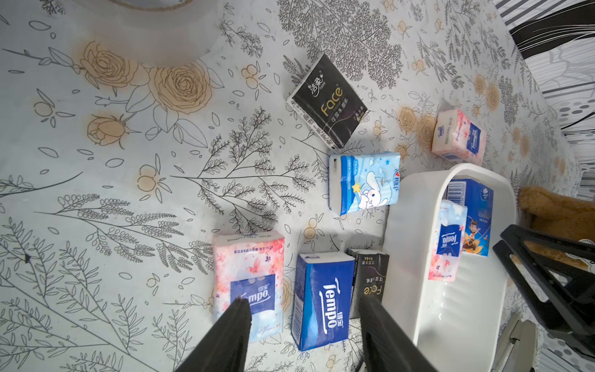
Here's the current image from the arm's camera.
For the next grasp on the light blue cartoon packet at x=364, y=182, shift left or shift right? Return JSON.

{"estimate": "right"}

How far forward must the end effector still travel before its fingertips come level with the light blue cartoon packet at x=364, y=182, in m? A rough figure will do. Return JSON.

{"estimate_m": 0.11}

